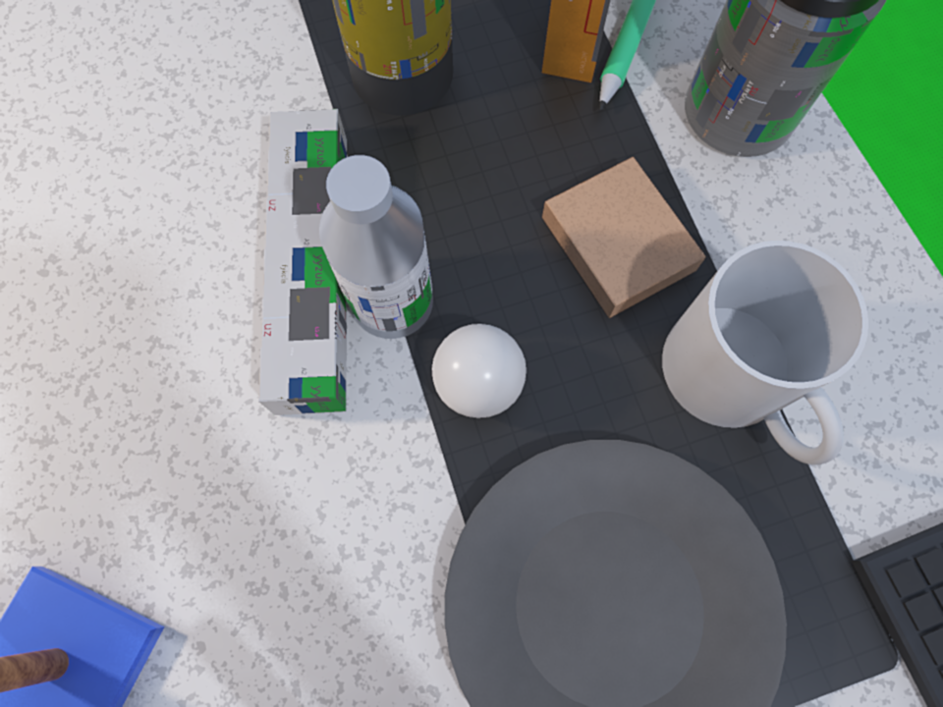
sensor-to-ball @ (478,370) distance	40.7 centimeters
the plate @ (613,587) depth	42.1 centimeters
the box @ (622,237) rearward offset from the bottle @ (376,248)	10.6 centimeters
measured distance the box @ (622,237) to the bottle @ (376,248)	18.2 centimeters
